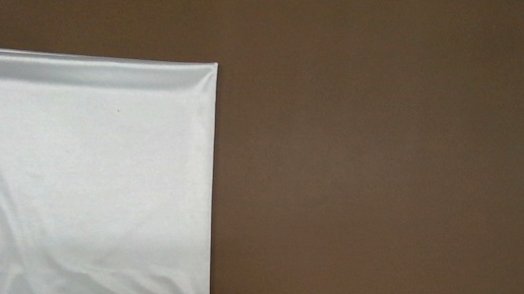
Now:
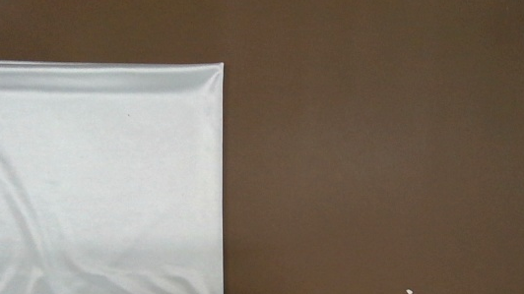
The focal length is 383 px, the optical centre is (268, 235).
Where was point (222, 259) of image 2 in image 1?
[209, 260]
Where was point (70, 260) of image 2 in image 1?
[51, 256]
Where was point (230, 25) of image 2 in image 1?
[226, 25]
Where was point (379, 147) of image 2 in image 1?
[369, 153]
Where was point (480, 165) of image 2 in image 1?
[465, 176]
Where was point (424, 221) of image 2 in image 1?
[409, 228]
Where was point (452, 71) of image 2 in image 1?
[441, 83]
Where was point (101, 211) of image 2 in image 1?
[86, 208]
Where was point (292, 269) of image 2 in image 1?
[279, 272]
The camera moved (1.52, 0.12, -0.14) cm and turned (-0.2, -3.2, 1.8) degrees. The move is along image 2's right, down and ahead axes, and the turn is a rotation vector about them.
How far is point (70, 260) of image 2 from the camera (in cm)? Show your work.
Same point in image 1: (51, 256)
Lens distortion: small
Corrected for the turn = (51, 256) rotated by (0.2, 3.2, -1.8) degrees = (79, 260)
Shift in x = 79 − 70 = 9 px, too small to triangulate
Depth by eye ≈ 61.7 cm
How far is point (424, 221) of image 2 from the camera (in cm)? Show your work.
Same point in image 1: (409, 228)
Lens distortion: small
Corrected for the turn = (409, 228) rotated by (0.2, 3.2, -1.8) degrees = (434, 222)
Shift in x = 434 − 424 = 10 px
Pixels from centre = 434 − 268 = 166 px
Depth = (focal length × move right − pixels from centre × move ahead) / shift = (383 × 1.52 − 166 × (-0.14)) / 10 = (582.16 − (-23.24)) / 10 = 605.4 / 10 = 60.5 cm
